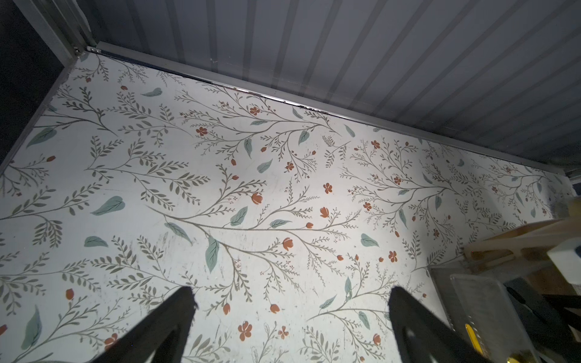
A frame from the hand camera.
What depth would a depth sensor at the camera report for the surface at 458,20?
Its depth is about 28.6 centimeters.

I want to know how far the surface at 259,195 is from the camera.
That's 29.5 centimeters.

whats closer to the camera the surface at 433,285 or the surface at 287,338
The surface at 287,338 is closer.

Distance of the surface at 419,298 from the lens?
30.5 centimeters.

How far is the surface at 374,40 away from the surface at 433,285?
They're about 37.0 centimeters apart.

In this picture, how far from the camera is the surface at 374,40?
I'd say 31.5 centimeters.

